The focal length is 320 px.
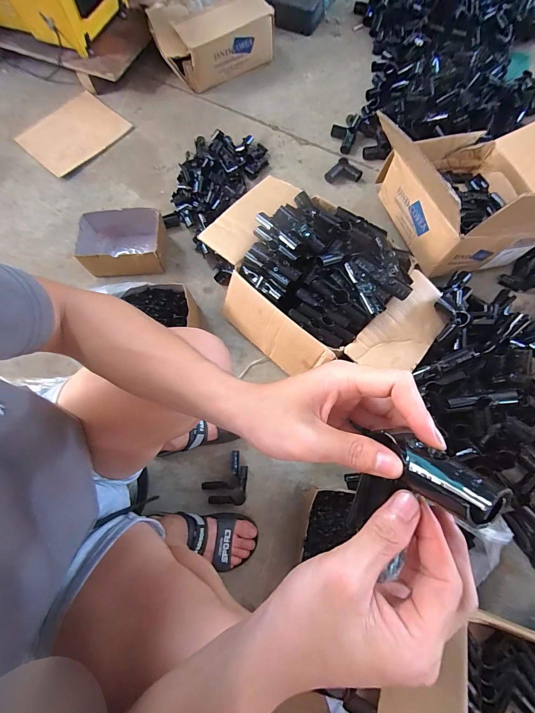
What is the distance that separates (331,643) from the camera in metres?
0.170

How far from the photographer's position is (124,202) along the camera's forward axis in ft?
3.244

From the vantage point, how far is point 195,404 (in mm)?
256

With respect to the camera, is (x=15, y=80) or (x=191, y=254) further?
(x=15, y=80)

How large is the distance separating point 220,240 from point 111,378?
54.4cm

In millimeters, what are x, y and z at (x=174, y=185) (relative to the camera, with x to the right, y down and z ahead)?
(-283, -523, 981)

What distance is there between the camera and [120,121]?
3.589ft

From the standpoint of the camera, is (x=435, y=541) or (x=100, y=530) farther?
(x=100, y=530)

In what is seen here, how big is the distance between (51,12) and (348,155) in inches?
40.58

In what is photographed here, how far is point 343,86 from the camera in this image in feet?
3.560

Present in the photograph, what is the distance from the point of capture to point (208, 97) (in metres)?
1.112

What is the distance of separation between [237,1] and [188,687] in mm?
1574

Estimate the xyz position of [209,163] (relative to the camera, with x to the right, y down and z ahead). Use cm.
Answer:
(-17.3, -57.9, 96.0)

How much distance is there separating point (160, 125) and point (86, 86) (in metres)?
0.287

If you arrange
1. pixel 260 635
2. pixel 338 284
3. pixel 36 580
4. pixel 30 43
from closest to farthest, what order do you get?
pixel 260 635, pixel 36 580, pixel 338 284, pixel 30 43

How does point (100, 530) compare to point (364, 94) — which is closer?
point (100, 530)

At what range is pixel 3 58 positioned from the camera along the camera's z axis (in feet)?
3.944

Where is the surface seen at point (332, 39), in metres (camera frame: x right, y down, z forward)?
(0.243, -1.196, 1.210)

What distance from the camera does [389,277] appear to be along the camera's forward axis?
0.681 meters

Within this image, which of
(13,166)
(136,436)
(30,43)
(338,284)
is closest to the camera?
(136,436)

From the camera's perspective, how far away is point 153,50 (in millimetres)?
1073

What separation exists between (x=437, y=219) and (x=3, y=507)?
2.944 feet

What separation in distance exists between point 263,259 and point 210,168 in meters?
0.450
